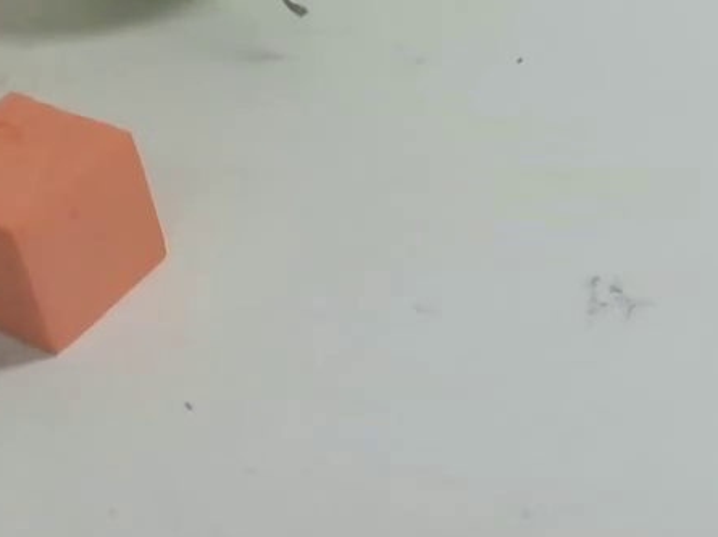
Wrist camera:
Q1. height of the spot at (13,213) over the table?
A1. Its height is 36 mm.

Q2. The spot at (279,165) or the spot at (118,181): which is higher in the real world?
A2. It's the spot at (118,181).

